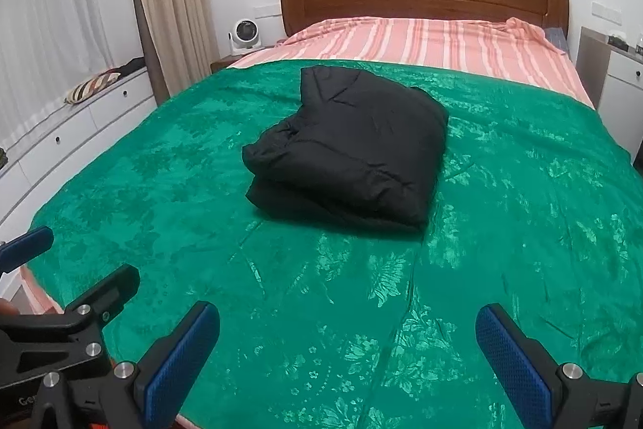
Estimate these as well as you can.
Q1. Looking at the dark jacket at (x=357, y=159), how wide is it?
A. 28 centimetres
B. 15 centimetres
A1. A

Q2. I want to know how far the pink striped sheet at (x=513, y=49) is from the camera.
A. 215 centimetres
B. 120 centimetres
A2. B

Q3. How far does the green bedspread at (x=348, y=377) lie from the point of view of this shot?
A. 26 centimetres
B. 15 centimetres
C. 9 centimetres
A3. A

